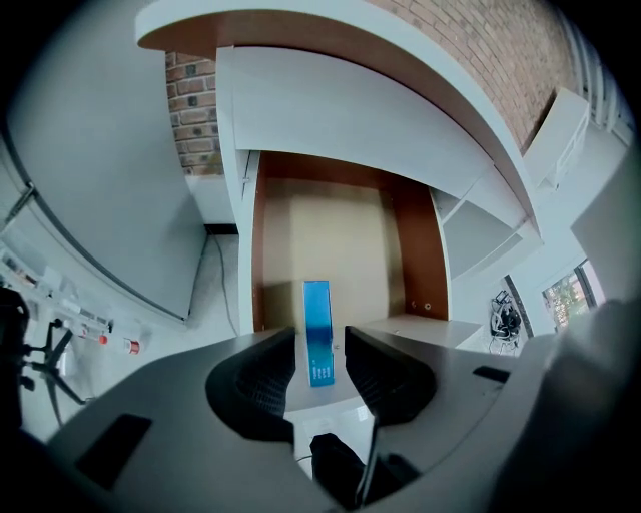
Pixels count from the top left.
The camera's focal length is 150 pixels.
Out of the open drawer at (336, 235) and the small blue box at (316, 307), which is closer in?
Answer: small blue box
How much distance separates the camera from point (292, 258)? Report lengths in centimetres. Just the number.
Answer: 26.6
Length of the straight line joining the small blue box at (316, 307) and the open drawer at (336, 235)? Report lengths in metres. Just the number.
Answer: 0.194
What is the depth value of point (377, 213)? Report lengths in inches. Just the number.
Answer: 12.7
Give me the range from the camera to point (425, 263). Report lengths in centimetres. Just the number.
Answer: 26.0
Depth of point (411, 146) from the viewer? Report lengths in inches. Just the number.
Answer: 4.2
